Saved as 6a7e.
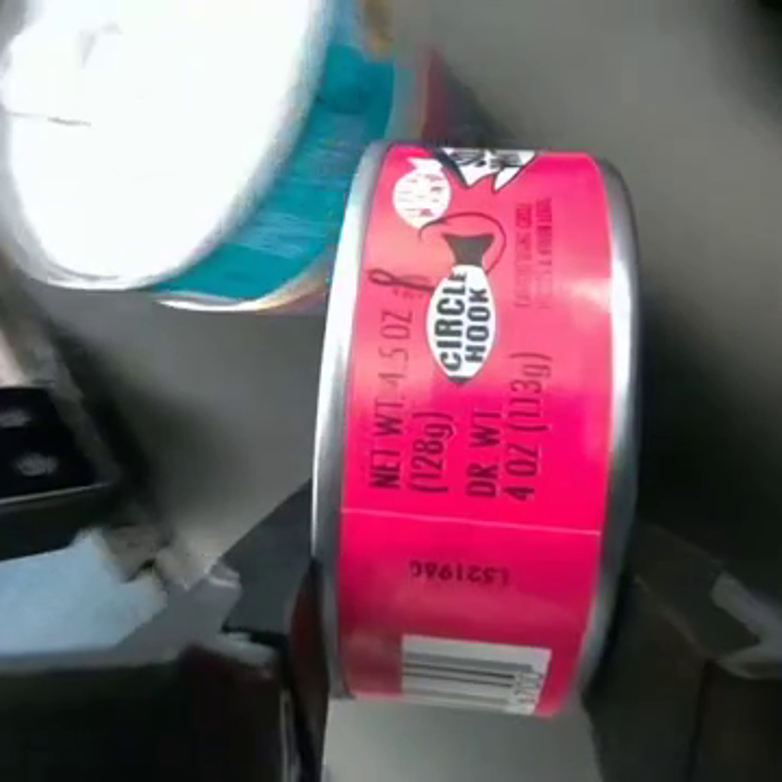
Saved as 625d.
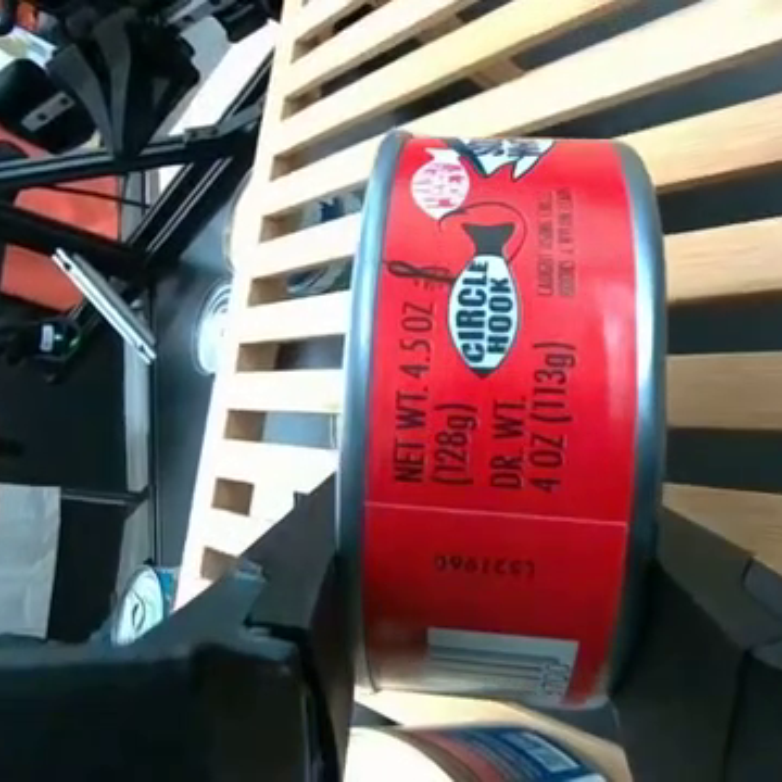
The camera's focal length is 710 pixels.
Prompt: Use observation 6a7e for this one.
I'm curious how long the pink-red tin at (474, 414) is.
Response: around 68 millimeters

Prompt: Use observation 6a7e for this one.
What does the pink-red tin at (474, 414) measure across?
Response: around 33 millimeters

